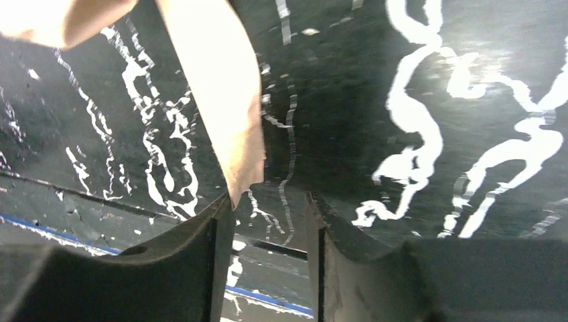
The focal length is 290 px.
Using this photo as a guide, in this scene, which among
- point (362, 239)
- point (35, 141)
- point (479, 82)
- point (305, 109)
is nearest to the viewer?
point (362, 239)

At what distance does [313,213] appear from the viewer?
110 mm

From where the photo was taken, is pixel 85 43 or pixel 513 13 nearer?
pixel 513 13

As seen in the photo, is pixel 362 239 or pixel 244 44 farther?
pixel 244 44

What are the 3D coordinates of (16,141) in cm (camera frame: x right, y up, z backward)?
(-20.2, 1.7, -21.6)

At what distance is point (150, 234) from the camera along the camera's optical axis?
0.238 m

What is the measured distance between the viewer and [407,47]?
10.7 centimetres

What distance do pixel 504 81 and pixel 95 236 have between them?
319 mm

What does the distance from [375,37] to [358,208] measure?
0.285ft

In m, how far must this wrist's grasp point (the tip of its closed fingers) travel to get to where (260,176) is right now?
0.017

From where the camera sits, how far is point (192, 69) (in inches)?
5.20

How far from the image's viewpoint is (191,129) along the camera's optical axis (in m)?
0.159

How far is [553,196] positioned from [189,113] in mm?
173

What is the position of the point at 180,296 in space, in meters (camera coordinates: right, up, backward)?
(-0.022, -0.029, -0.062)

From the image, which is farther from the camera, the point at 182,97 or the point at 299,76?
the point at 182,97

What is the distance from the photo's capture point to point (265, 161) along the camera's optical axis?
0.516ft

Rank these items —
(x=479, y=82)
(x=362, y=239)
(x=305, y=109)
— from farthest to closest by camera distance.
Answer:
(x=305, y=109), (x=479, y=82), (x=362, y=239)

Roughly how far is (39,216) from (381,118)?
32.6cm

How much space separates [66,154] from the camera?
0.677 feet

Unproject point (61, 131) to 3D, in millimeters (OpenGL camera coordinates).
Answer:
(-151, 22, -194)

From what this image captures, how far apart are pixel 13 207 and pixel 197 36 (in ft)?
0.978

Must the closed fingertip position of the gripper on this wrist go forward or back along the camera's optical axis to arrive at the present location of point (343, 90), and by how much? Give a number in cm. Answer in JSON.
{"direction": "back", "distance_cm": 2.6}

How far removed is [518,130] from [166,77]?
0.157 meters

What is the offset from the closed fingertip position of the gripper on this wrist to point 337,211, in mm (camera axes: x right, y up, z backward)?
(38, -9, -13)

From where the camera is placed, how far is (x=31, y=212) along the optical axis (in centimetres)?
28.0

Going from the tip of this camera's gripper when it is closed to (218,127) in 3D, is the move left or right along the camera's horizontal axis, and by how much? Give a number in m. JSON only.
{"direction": "left", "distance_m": 0.025}

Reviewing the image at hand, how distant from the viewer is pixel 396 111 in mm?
121
